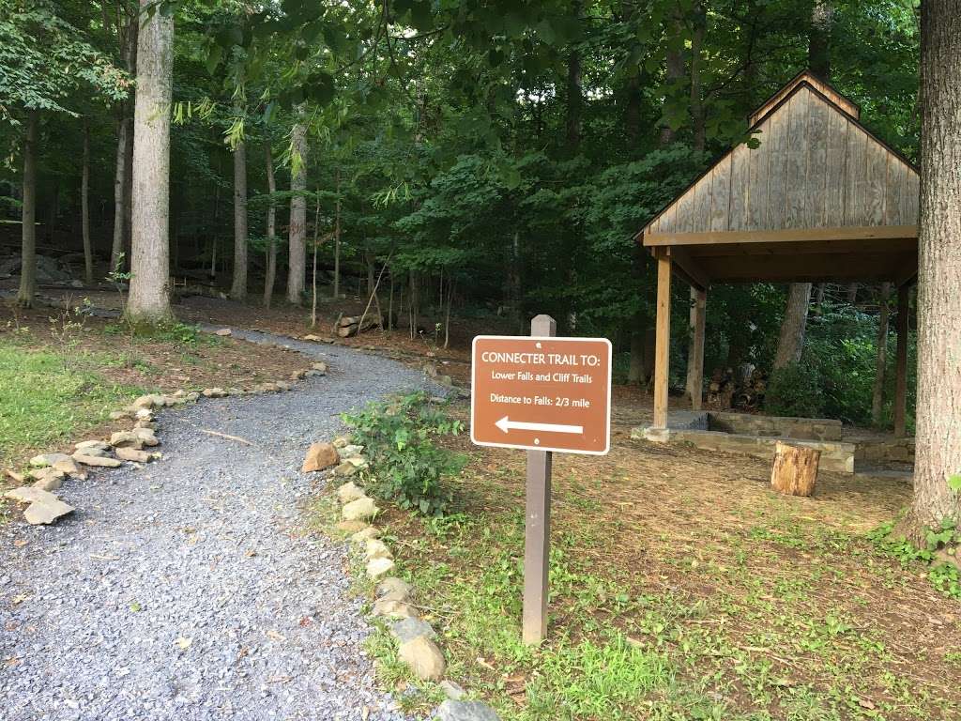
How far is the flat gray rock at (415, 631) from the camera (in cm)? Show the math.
Endpoints: (390, 633), (432, 628)
Real span ≈ 19.3 cm
Span in the image = sqrt((432 - 390)^2 + (633 - 628)^2) = 42 px
Focal length ≈ 610 px
Distance = focal length * real span / span in the image = 610 * 19.3 / 42 = 280.3 cm
